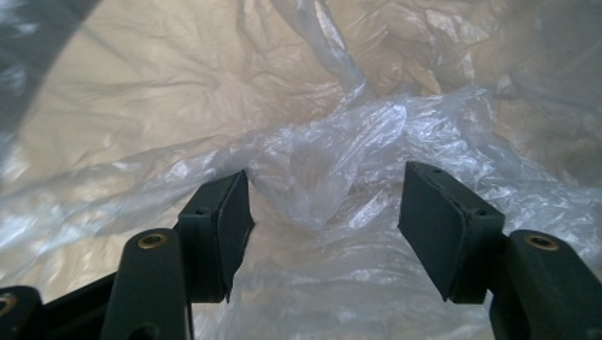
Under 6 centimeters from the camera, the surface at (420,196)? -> no
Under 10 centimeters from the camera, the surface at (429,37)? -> no
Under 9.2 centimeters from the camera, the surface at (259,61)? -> no
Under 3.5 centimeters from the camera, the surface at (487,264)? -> no
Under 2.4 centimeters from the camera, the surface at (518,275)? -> no
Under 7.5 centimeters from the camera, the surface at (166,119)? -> no
